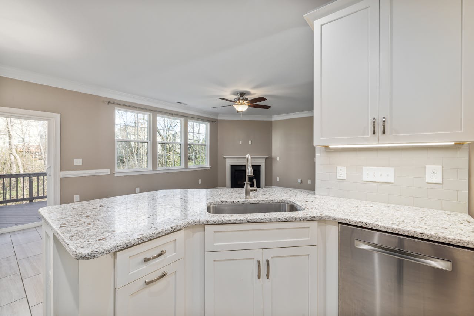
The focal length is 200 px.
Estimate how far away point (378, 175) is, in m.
1.587
